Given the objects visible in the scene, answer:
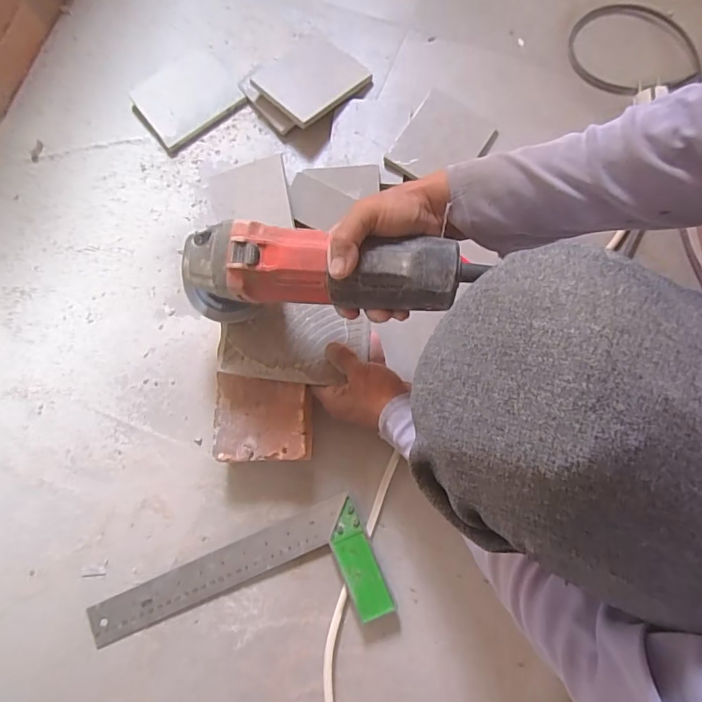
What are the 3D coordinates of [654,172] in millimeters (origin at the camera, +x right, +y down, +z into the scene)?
(200, -117, 318)

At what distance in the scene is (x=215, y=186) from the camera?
0.588m

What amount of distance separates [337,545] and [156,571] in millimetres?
196

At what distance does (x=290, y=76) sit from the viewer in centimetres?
60.4

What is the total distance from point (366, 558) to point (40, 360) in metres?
0.433

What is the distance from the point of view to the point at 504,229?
0.386 meters

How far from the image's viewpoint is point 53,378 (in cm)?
55.7

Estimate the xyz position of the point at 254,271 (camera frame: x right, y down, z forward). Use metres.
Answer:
(-0.077, -0.063, 0.390)

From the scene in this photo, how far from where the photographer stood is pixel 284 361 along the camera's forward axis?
48.5cm

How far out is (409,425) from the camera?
0.422 meters

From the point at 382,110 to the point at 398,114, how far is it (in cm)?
2.0

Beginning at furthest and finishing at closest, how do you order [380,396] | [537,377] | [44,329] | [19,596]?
[44,329], [19,596], [380,396], [537,377]

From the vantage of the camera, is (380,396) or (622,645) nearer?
(622,645)

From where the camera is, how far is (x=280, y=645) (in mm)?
483

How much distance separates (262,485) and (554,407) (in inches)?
16.84

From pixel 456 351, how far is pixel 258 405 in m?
0.343

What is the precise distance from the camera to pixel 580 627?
26.4cm

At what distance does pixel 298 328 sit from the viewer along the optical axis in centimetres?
49.7

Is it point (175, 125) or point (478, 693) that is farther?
point (175, 125)

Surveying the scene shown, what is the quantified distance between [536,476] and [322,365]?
1.158 feet

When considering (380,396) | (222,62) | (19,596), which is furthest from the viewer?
(222,62)

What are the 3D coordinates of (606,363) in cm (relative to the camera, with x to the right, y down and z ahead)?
(7.8, 0.4, 14.4)

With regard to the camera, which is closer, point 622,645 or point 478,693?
point 622,645
